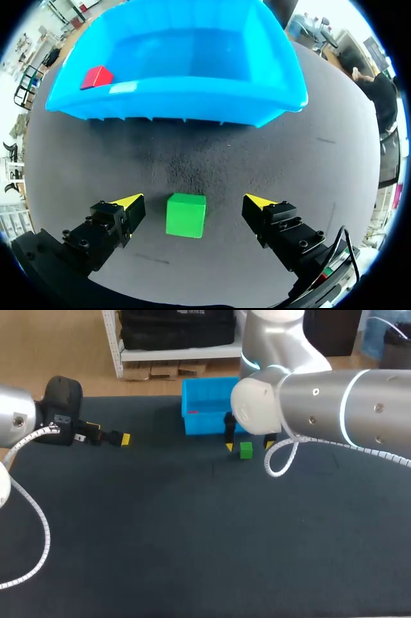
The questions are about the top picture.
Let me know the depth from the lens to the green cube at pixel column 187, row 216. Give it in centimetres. About 9.2 centimetres from the camera.
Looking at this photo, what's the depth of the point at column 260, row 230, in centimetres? Approximately 6.8 centimetres.
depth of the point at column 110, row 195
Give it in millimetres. 126 millimetres or so.
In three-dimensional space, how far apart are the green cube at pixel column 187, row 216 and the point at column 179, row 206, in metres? I get 0.009 metres.
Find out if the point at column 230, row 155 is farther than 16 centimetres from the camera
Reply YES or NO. NO
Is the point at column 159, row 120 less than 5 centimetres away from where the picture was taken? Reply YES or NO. NO
